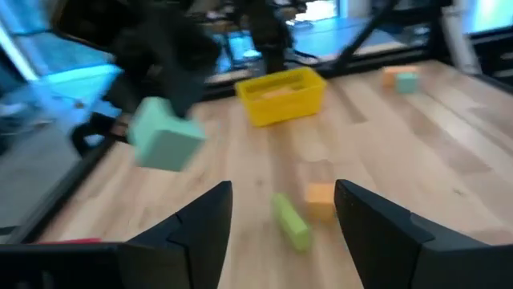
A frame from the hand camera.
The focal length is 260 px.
Q: Moving left or right — which one takes the gripper toward the orange cube @ (319, 197)?
a. right b. left
A: a.
Q: Which direction, right or left, gets the green block @ (166, 137) over to the orange cube @ (319, 197)?
a. right b. left
A: a.
Q: For the orange cube @ (319, 197) to reach the green block @ (166, 137), which depth direction relative to the camera is needed: farther or closer?
a. closer b. farther
A: a.
